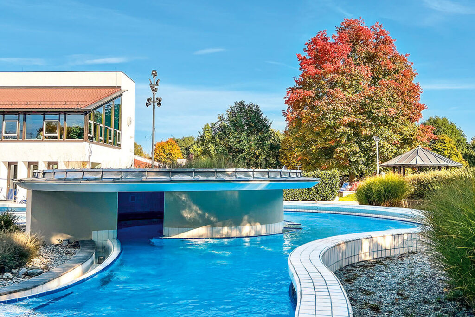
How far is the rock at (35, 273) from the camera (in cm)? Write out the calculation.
Edges: (27, 272), (43, 271)
Actual size ~ 25.6 cm
Size in pixels = sqrt((43 - 27)**2 + (272 - 271)**2) = 16 px
Focal length ~ 350 px
Depth = focal length * actual size / size in pixels = 350 * 25.6 / 16 = 560.0 cm
